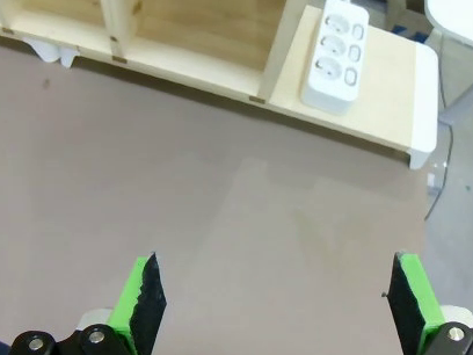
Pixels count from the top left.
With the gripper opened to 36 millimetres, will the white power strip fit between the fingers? nope
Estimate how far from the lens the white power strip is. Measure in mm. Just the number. 535
